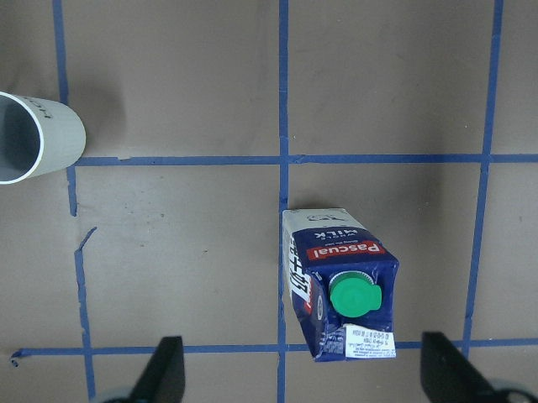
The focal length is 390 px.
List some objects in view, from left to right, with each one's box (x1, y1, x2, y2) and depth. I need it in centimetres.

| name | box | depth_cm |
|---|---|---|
| white cup | [0, 92, 86, 185] | 44.1 |
| blue milk carton | [282, 208, 399, 361] | 28.0 |

